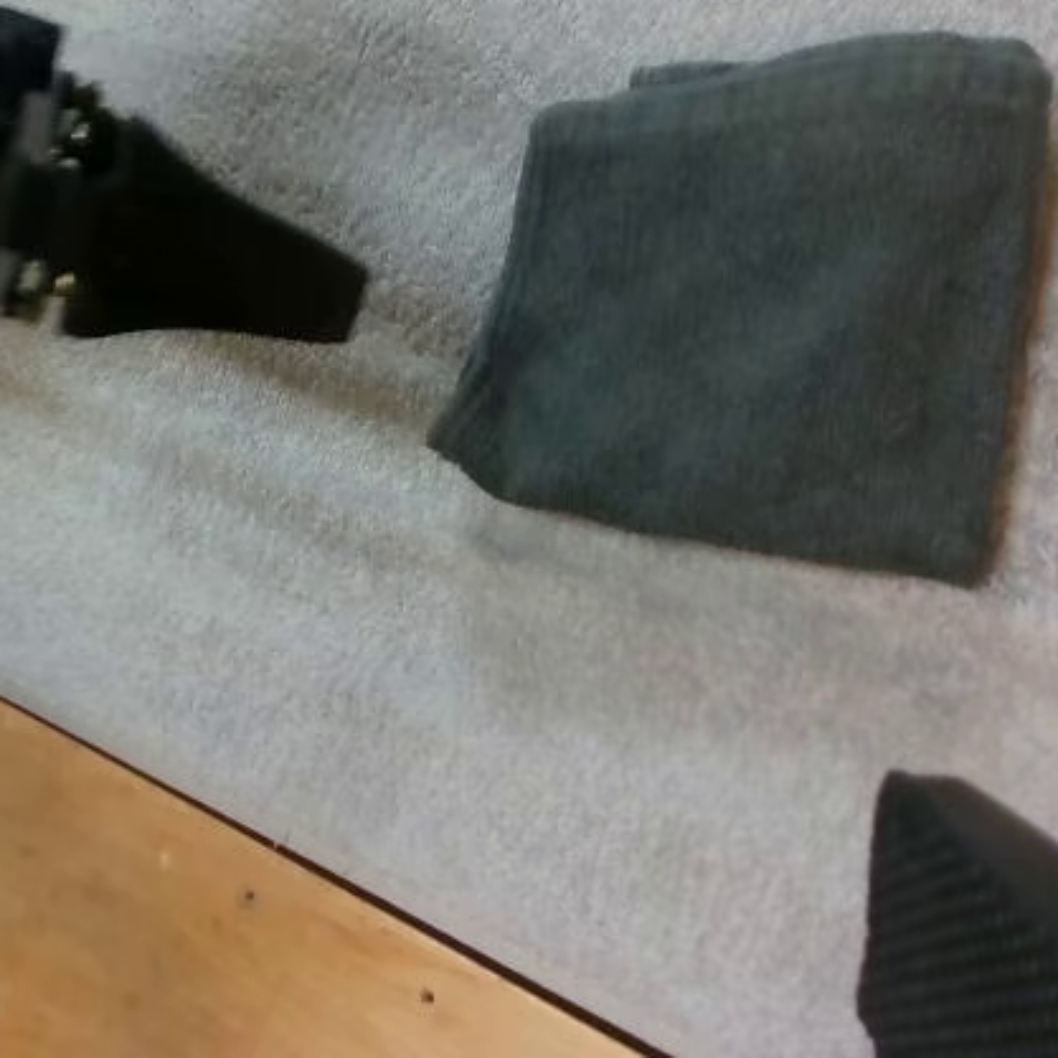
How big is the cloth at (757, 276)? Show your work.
Actual size ≈ 15.6 cm
Opposite edges: (513, 239), (1025, 318)
Size in the image = √((1025 - 513)² + (318 - 239)²) = 518 px
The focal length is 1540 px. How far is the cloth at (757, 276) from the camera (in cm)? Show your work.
Distance from the camera = focal length · actual size / size in the image = 1540 · 15.6 / 518 = 46.4 cm
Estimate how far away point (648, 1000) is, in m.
0.43
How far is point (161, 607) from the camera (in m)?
0.55
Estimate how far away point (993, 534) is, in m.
0.42
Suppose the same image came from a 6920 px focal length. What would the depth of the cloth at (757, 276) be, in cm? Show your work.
Distance from the camera = focal length · actual size / size in the image = 6920 · 15.6 / 518 = 208.4 cm
